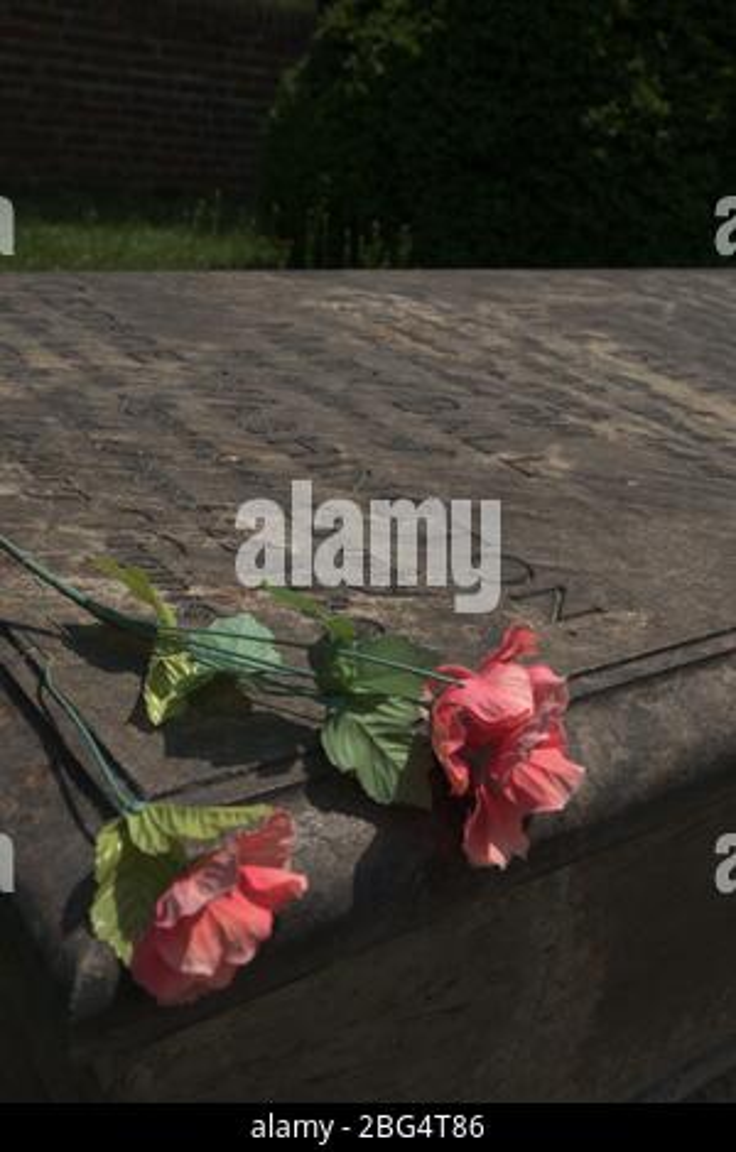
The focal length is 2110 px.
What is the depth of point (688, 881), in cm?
94.0
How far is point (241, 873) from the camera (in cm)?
68.4
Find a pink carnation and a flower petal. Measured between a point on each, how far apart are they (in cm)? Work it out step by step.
Pink carnation: at (504, 746), depth ≈ 72.9 cm
Flower petal: at (197, 888), depth ≈ 67.0 cm
Difference in the image plane ≈ 10.9 cm
Depth difference = 72.9 − 67.0 = 5.9 cm
Total distance = √(difference in the image plane² + depth difference²) = √(10.9² + 5.9²) = 12.4 cm
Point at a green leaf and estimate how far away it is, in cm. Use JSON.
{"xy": [128, 888], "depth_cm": 68.1}
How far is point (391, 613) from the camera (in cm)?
89.4
